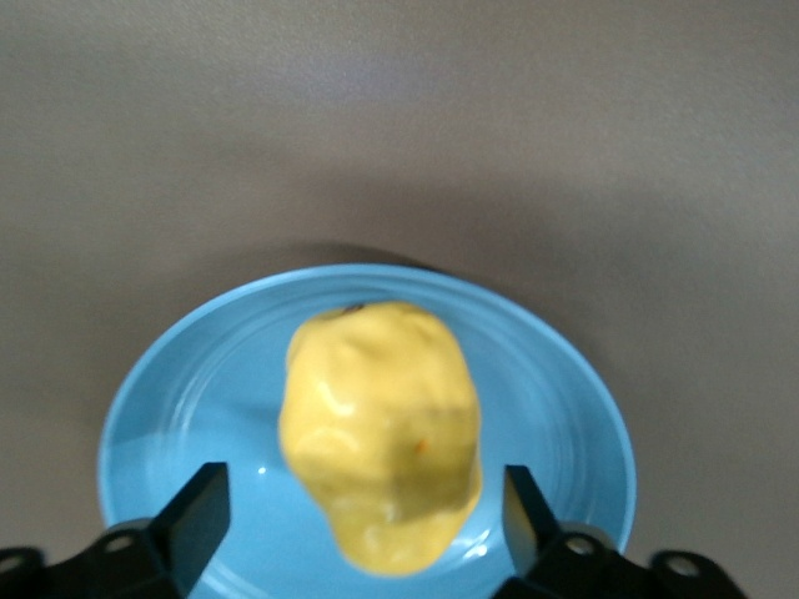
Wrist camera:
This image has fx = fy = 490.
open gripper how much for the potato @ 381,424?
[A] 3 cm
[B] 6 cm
[B] 6 cm
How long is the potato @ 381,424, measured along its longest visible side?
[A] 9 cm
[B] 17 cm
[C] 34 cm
[A] 9 cm
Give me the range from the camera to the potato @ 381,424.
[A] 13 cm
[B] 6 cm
[A] 13 cm
